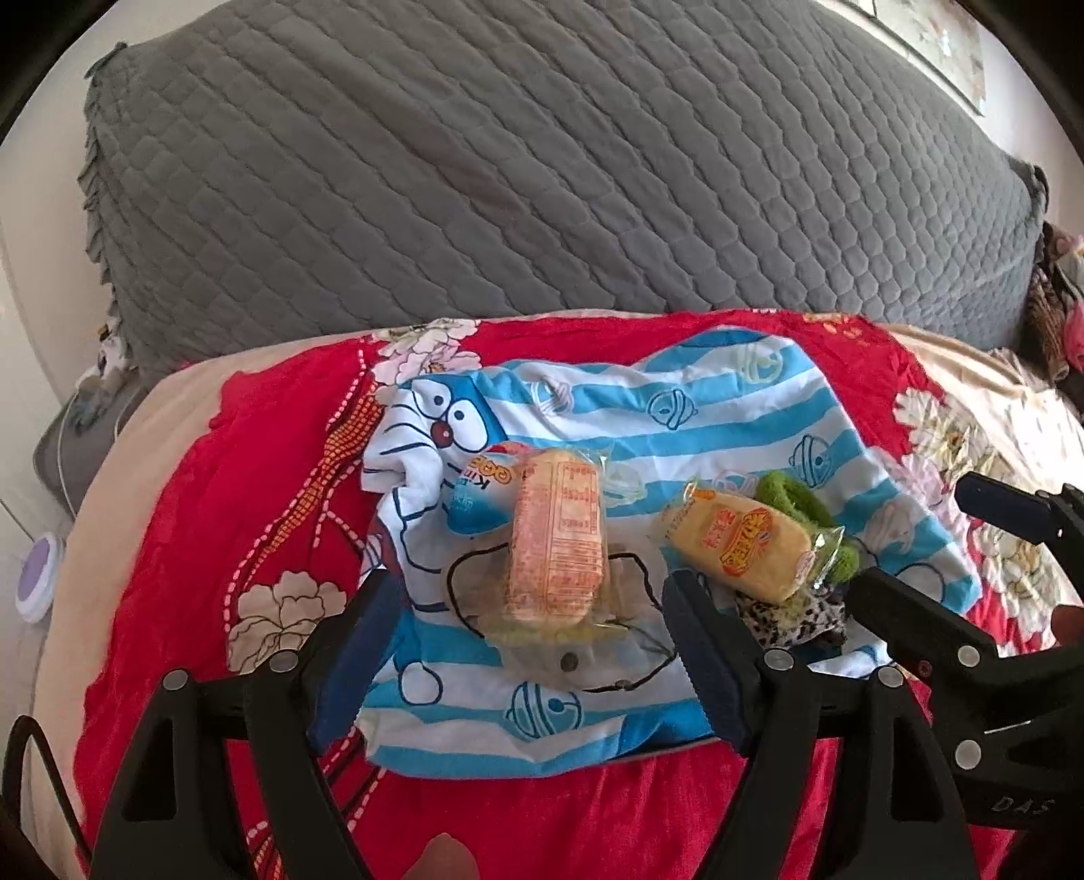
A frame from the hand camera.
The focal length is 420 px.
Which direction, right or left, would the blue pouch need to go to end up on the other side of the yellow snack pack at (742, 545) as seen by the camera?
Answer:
right
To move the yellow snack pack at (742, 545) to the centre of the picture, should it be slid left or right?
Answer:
left
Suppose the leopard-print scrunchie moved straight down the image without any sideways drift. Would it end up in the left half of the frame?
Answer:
no
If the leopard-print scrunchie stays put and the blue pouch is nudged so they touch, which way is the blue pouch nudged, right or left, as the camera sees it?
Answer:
right
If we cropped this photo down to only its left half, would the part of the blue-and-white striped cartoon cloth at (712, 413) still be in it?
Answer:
no
